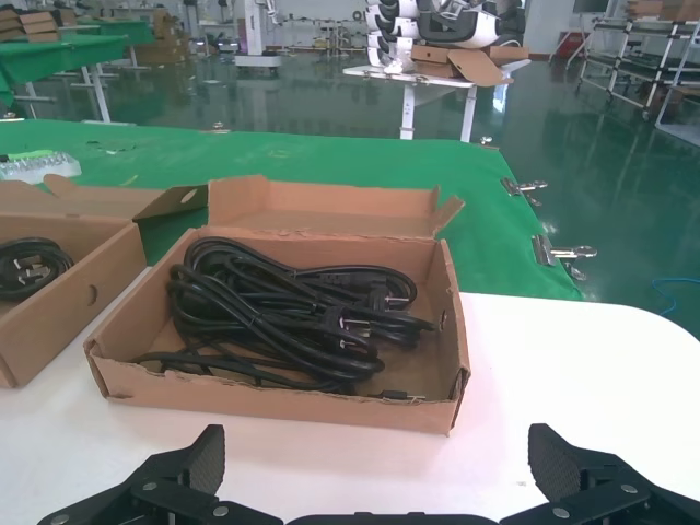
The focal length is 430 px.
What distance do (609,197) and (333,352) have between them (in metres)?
2.534

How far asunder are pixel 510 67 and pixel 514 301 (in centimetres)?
170.8

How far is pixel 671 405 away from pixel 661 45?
4.684 m

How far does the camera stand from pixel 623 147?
3091 mm

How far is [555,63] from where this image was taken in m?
5.448

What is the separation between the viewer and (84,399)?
30.0 cm

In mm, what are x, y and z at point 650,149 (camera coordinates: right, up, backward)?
(2147, 830, -3052)

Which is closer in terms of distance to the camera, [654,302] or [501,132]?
[654,302]

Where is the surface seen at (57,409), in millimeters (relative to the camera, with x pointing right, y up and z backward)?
(-204, -100, -293)

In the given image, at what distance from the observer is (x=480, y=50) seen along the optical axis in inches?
64.71

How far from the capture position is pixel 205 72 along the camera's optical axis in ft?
16.426

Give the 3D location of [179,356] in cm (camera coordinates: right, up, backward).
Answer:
(-12.5, -6.7, -31.0)

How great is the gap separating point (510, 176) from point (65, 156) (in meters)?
0.744

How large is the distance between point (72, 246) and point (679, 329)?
584 millimetres

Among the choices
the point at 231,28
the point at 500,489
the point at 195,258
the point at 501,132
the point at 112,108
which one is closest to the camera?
the point at 500,489

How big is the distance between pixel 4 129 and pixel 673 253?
2351 mm

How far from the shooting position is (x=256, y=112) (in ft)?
11.820

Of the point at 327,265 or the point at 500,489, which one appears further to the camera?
the point at 327,265

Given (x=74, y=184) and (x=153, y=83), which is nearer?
(x=74, y=184)

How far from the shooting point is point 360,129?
10.533 ft

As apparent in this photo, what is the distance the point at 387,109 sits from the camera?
3.682 meters

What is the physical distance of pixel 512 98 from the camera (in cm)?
430.9

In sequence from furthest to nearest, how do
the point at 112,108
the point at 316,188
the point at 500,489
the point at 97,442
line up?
the point at 112,108 → the point at 316,188 → the point at 97,442 → the point at 500,489
